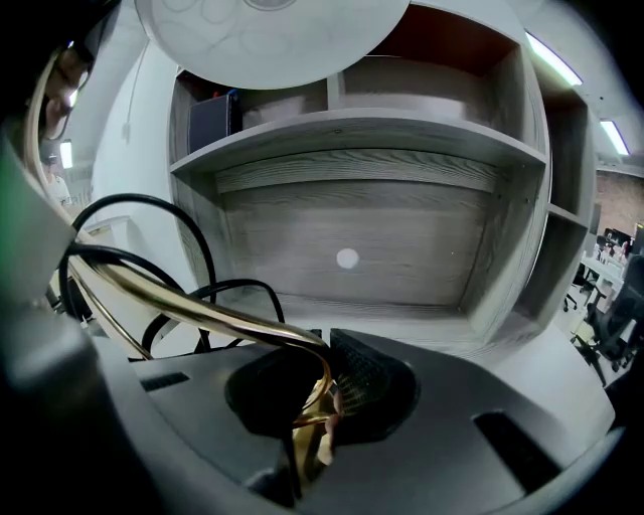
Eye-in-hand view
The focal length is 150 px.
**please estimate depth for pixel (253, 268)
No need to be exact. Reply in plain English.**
The camera is 39 cm from pixel (253, 268).

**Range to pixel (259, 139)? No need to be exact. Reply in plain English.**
That's 16 cm.

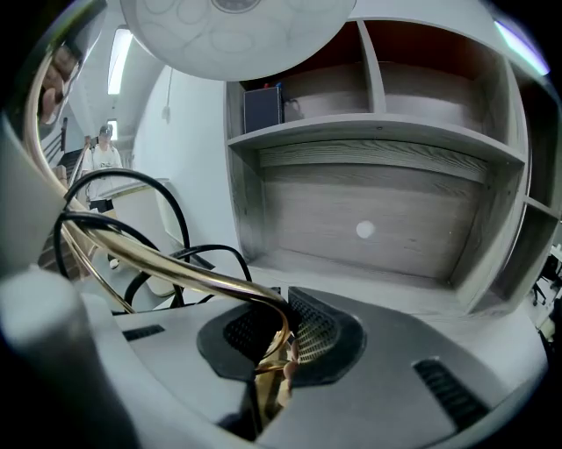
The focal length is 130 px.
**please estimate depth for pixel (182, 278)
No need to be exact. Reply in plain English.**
The camera is 6 cm from pixel (182, 278).

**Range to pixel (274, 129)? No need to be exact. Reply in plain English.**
That's 21 cm.

